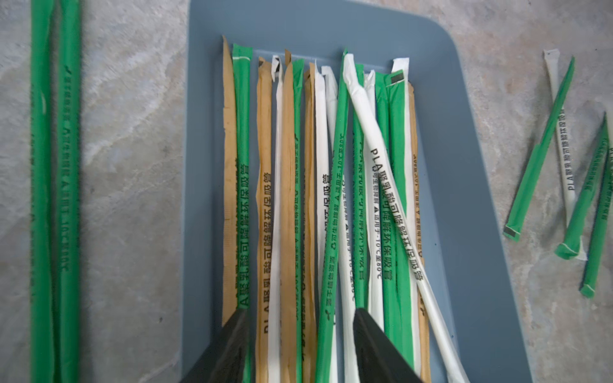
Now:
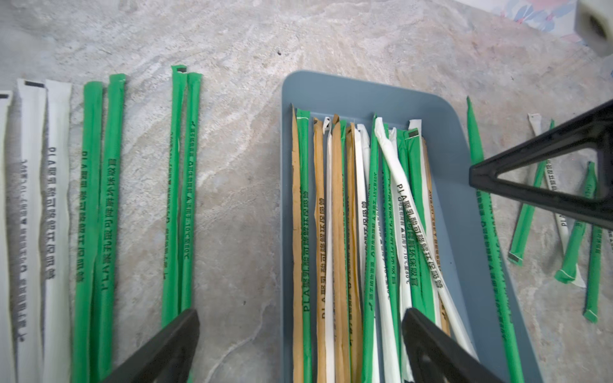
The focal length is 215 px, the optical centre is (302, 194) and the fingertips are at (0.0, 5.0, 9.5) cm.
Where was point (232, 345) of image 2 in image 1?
[144, 376]
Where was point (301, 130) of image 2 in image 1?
[239, 76]
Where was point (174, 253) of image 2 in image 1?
[45, 266]
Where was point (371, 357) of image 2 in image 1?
[327, 374]
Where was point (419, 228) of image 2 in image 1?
[396, 207]
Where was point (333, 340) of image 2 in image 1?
[279, 359]
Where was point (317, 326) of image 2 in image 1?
[256, 344]
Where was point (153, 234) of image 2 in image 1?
[15, 238]
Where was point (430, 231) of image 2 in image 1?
[412, 208]
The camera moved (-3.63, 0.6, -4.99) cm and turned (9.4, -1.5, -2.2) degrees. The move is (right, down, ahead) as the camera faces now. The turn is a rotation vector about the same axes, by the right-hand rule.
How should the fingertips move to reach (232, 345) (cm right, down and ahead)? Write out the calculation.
Match in image 1: (144, 376)
Lens distortion: small
Without the rotation = (144, 376) rotated by (-9.4, 1.5, 2.2) degrees = (118, 434)
Shift in x = 118 − 232 = -114 px
Pixels from centre = 118 − 302 = -184 px
Depth = (focal length × move right − pixels from centre × move ahead) ÷ shift = (215 × (-3.63) − (-184) × (-4.99)) ÷ (-114) = (-780.45 − 918.16) ÷ (-114) = -1698.61 ÷ (-114) = 14.9 cm
Right of the camera ≈ -4.9 cm
Down from the camera ≈ 9.8 cm
From the fingertips = (right, down, depth) − fingertips = (-4.9, 9.8, 14.9) − (0.0, 5.0, 9.5) = (-4.9, 4.8, 5.4) cm
Between the fingers? no
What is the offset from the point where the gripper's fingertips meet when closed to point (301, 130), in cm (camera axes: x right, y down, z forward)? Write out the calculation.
Match in image 1: (239, 76)
Lens distortion: small
Without the rotation = (239, 76) rotated by (-9.4, 1.5, 2.2) degrees = (253, 117)
Shift in x = 253 − 301 = -48 px
Pixels from centre = 253 − 302 = -49 px
Depth = (focal length × move right − pixels from centre × move ahead) ÷ shift = (215 × (-3.63) − (-49) × (-4.99)) ÷ (-48) = (-780.45 − 244.51) ÷ (-48) = -1024.96 ÷ (-48) = 21.4 cm
Right of the camera ≈ -0.1 cm
Down from the camera ≈ -6.0 cm
From the fingertips = (right, down, depth) − fingertips = (-0.1, -6.0, 21.4) − (0.0, 5.0, 9.5) = (-0.1, -11.0, 11.9) cm
Between the fingers? no
